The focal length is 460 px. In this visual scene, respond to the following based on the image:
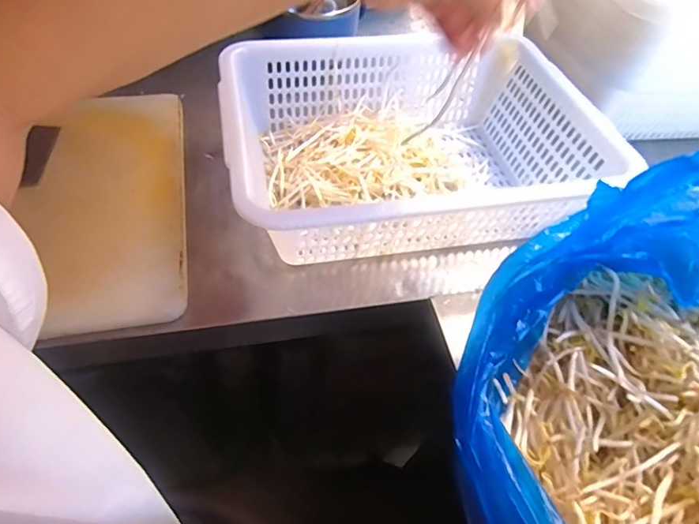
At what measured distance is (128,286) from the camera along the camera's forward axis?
1.364 ft

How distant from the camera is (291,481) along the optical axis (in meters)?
0.673

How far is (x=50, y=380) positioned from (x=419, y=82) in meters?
0.536

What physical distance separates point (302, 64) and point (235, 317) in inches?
12.49

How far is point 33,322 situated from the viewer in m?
0.225

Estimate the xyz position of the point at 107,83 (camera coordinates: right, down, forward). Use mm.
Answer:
(-132, -97, 240)

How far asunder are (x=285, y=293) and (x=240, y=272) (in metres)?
0.055

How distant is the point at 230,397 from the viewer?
0.575 m

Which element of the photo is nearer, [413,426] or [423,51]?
[423,51]

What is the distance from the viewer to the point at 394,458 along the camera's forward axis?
692mm

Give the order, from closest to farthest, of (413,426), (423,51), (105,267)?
1. (105,267)
2. (423,51)
3. (413,426)

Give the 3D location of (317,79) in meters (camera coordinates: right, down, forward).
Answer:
(-0.040, -0.226, 0.563)

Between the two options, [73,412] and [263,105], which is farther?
[263,105]

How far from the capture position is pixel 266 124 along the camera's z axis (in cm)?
57.8

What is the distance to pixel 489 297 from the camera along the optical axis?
1.119ft

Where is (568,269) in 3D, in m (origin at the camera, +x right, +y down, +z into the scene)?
(0.151, 0.005, 0.330)

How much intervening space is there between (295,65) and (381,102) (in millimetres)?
121

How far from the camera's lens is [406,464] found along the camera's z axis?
689mm

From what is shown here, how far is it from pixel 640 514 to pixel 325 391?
0.422 m

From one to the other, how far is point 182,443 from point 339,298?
340mm

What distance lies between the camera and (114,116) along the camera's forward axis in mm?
550

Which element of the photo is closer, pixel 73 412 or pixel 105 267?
pixel 73 412

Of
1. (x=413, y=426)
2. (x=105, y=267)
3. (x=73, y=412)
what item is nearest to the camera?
(x=73, y=412)
